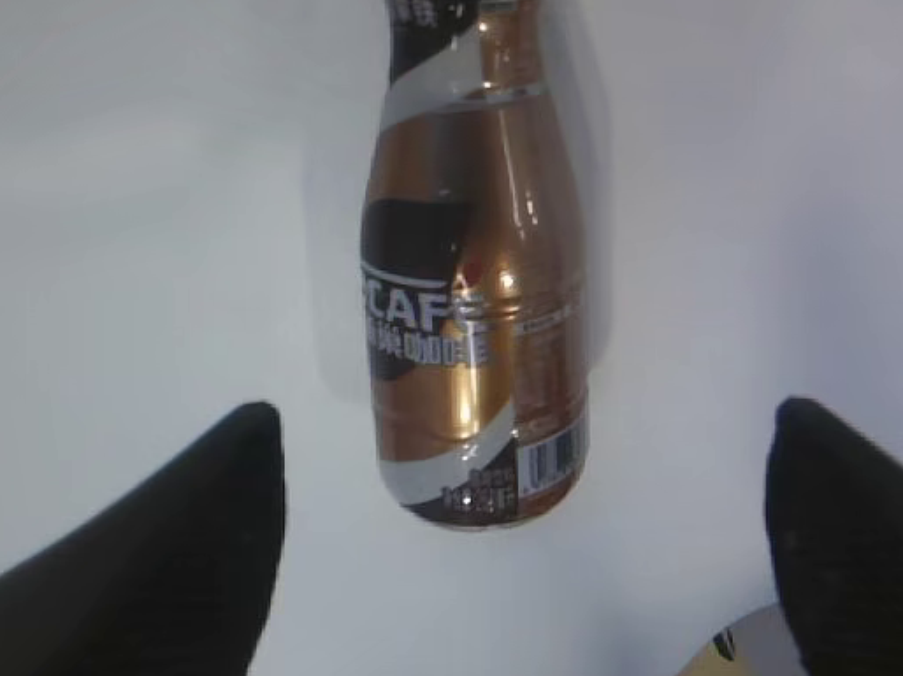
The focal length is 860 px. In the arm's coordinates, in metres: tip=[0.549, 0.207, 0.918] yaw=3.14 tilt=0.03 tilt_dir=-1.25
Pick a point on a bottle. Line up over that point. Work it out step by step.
Bottle: at (471, 227)
Where the gripper would land: (526, 256)
Error right in the picture: about -0.013 m
Error up in the picture: about 0.007 m
Picture right, in the arm's axes = (cos(yaw), sin(yaw)) = (cos(3.14), sin(3.14)) = (-1.000, 0.002)
Picture up, in the arm's axes = (-sin(yaw), cos(yaw)) = (-0.002, -1.000)
Move = error right * picture right + error up * picture up = -0.013 * (-1.000, 0.002) + 0.007 * (-0.002, -1.000) = (0.013, -0.007) m
Target = tip + move = (0.549, 0.207) + (0.013, -0.007) = (0.562, 0.200) m
Length of the move = sqrt(0.013^2 + (-0.007)^2) = 0.015 m
Already lined up (within 0.02 m)? 0.015 < 0.02, so yes
